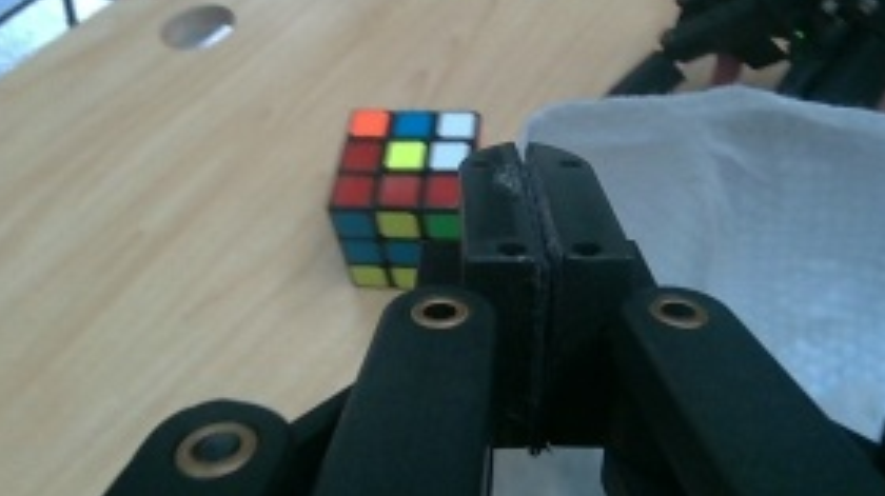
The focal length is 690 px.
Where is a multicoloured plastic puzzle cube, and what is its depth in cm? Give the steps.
Position in the image: (406, 146)
Endpoints: (382, 286), (414, 112)
Size in the image = √((414 − 382)² + (286 − 112)²) = 177 px
Real size ≈ 7.6 cm
Distance from the camera = focal length × real size / size in the image = 690 × 7.6 / 177 = 29.6 cm
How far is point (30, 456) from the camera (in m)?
0.267
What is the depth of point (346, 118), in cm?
38.1
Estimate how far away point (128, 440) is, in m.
0.268
